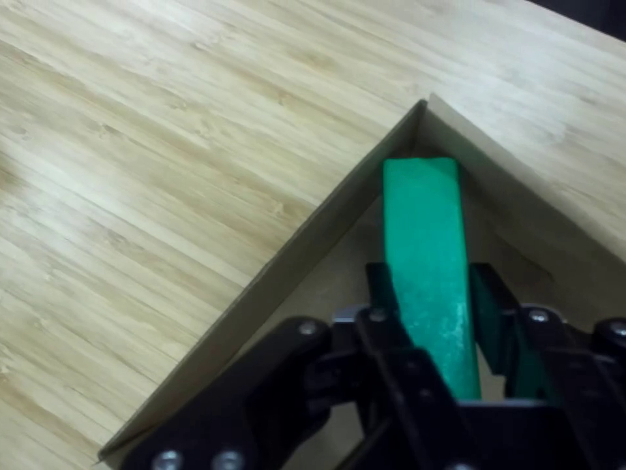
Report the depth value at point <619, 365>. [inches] About 4.4 in
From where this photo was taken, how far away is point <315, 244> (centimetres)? About 20.5 cm
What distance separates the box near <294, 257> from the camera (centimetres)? About 19.5 cm
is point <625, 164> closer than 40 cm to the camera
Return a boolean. True
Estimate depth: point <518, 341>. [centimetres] About 12.0 cm
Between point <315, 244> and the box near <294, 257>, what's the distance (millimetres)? About 15 mm
